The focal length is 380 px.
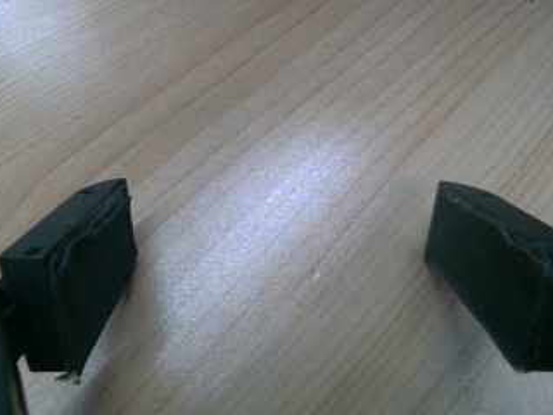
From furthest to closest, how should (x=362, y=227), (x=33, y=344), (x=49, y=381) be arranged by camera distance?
(x=362, y=227) → (x=49, y=381) → (x=33, y=344)

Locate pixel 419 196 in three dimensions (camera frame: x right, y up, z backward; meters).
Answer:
(0.043, 0.003, -0.115)

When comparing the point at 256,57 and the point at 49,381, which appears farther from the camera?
the point at 256,57

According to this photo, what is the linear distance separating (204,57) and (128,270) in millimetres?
81

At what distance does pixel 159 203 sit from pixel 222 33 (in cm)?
7.1

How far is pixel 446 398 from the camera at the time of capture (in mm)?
92

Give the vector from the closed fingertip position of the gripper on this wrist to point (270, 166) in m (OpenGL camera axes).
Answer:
(-0.006, 0.014, -0.004)

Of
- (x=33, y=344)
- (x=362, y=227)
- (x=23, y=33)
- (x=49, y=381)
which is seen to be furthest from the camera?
(x=23, y=33)

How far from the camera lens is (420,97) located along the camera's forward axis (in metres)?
0.131

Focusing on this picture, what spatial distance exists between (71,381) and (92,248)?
4.5 centimetres

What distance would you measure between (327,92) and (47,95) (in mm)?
94

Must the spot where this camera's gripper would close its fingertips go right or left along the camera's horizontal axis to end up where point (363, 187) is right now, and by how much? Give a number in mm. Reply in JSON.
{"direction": "right", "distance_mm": 22}

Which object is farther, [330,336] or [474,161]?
[474,161]

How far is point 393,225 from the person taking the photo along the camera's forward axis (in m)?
0.110

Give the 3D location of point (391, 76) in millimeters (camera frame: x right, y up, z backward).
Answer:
(40, 46, -134)

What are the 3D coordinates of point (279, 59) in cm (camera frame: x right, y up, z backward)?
(0.1, 5.3, -13.4)

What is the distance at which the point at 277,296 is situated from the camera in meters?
0.099

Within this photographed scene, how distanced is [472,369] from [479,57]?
0.109 metres

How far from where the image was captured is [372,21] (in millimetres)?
146

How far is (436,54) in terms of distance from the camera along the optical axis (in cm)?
14.0

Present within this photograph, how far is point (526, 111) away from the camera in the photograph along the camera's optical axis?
5.17 inches

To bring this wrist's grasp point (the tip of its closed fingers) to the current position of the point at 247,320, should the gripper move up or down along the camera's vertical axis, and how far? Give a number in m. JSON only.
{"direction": "down", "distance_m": 0.027}

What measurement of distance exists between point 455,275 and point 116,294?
0.067 m

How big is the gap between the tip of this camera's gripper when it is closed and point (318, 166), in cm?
1.8

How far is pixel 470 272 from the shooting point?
6.3cm

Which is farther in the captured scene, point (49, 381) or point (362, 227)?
point (362, 227)

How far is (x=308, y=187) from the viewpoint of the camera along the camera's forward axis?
0.113m
